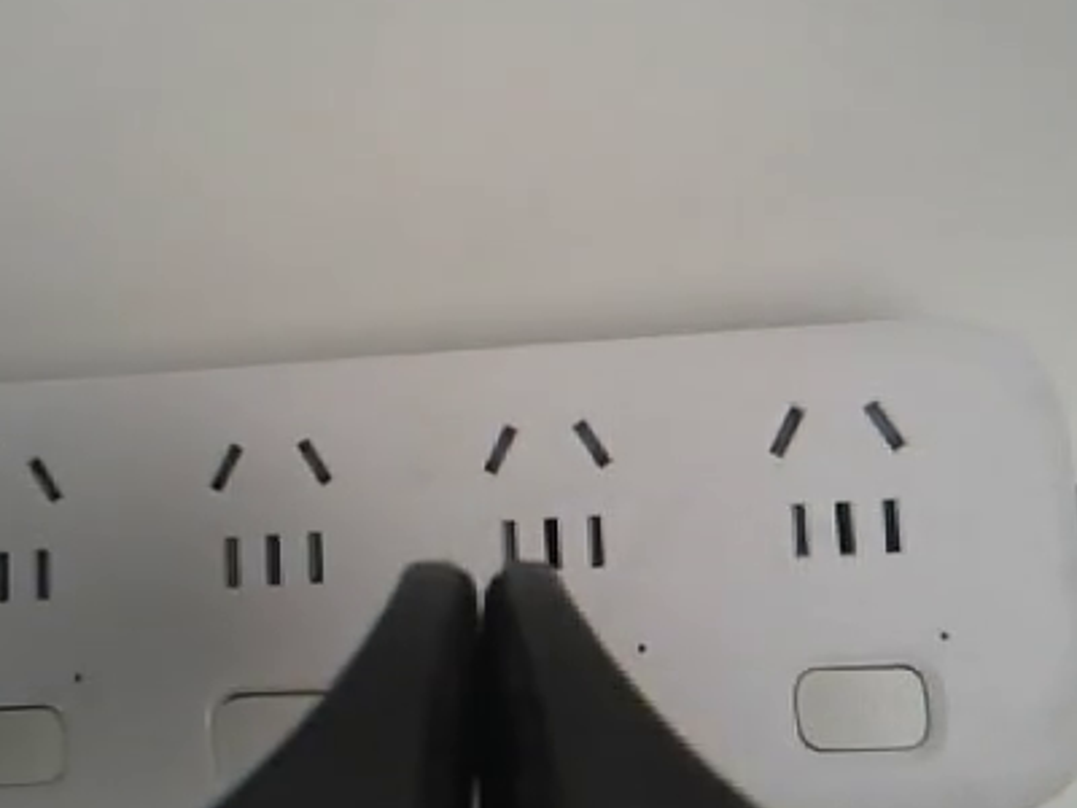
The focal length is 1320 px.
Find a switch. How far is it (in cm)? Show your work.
Location: (854, 709)
Edges: (798, 708), (927, 708)
Apparent size = 927 - 798 = 129 px
True size ~ 1.8 cm
Depth = focal length * true size / apparent size = 1320 * 1.8 / 129 = 18.4 cm
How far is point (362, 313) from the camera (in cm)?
22.8
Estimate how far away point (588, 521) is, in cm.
19.6
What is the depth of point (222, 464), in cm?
20.5
